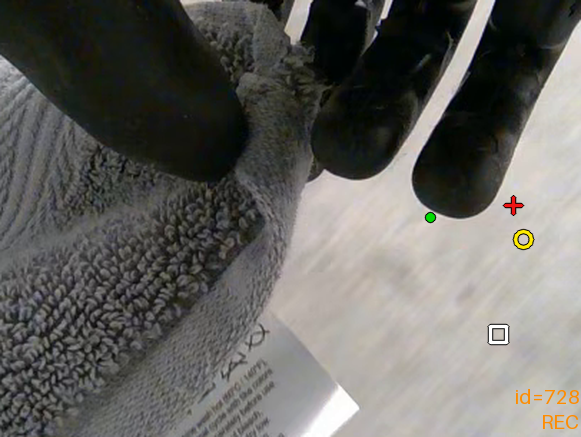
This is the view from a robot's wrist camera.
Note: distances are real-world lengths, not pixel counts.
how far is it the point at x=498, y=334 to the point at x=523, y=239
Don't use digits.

Ninety-six millimetres

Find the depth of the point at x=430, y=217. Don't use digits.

Five hundred sixty-one millimetres

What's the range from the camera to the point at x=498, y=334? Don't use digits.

Five hundred thirty-one millimetres

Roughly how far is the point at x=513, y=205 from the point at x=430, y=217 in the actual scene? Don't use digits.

Eighty-three millimetres

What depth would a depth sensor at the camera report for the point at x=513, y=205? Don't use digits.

Five hundred sixty-one millimetres

